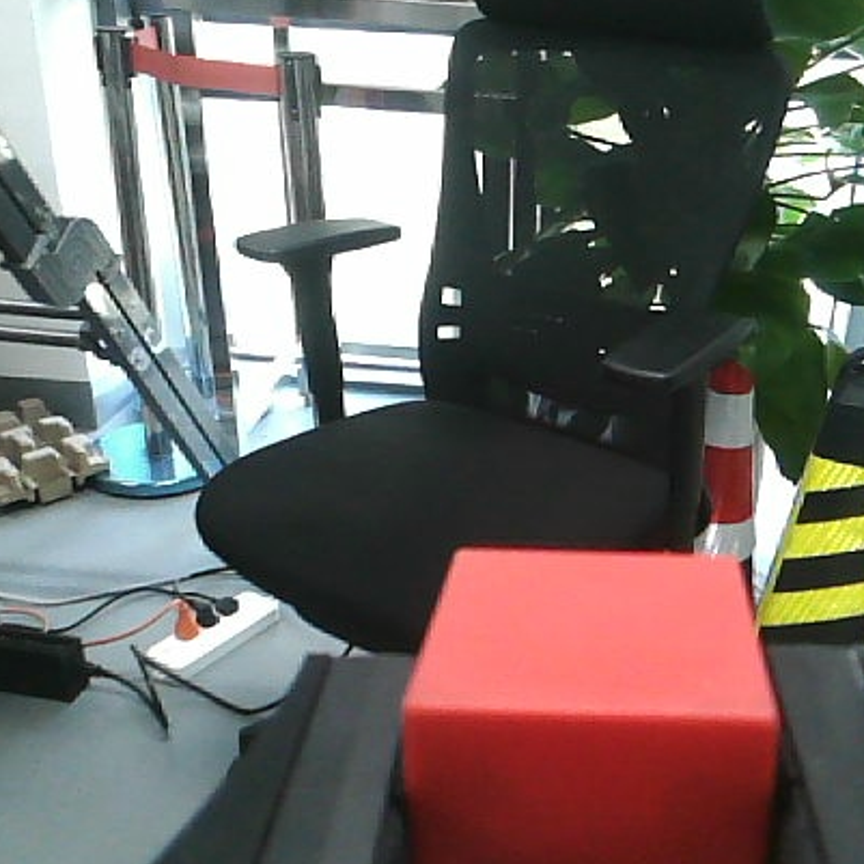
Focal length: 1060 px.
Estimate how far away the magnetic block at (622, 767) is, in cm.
9.1
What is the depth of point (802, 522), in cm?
141.2
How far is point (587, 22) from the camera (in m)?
1.37
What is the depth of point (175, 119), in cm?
189.3
